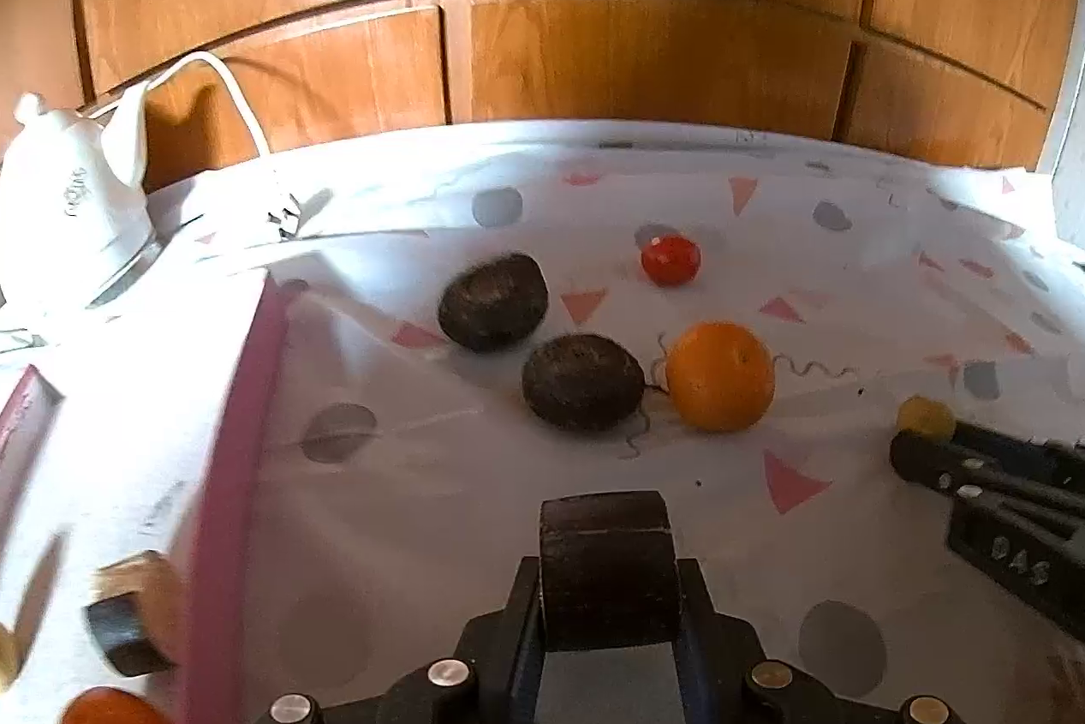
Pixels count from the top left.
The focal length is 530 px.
Question: narrower than 0.95 inches, the dark brown round fruit near (584, 383)?
(A) Yes (B) No
Answer: B

Question: How far away does the red tomato near (670, 260) sit from the point where this was shot?
(A) 10.2 inches (B) 18.9 inches
Answer: A

Question: If you stretched a string from the red tomato near (670, 260) straight to the dark brown round fruit near (584, 383), how long would it be?
(A) 7.9 inches (B) 4.5 inches (C) 23.9 inches (D) 13.7 inches
Answer: B

